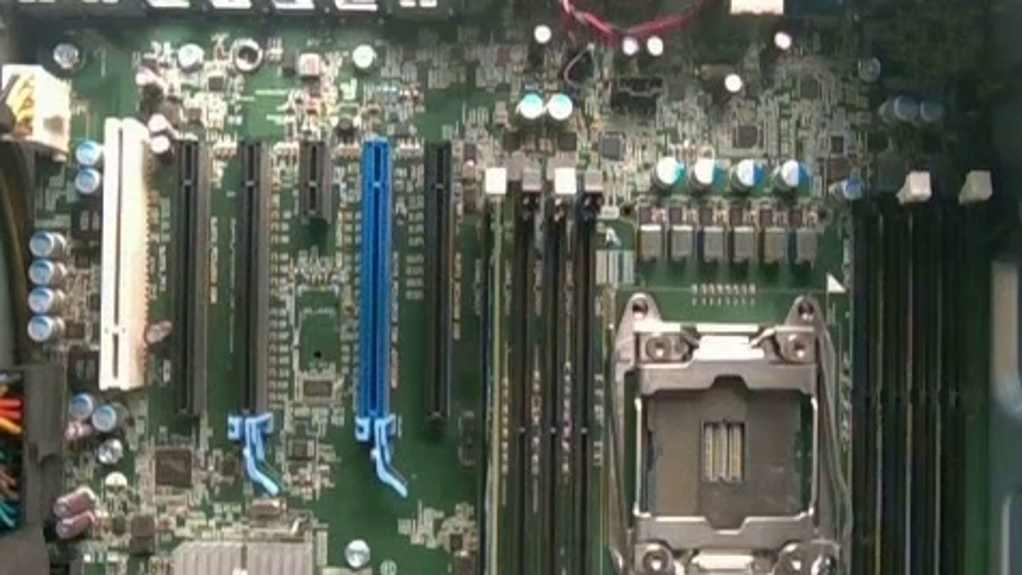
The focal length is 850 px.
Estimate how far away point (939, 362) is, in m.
0.285
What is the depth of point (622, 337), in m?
0.284
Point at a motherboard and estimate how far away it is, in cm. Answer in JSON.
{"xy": [513, 309], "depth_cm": 28.4}
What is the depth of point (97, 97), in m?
0.285
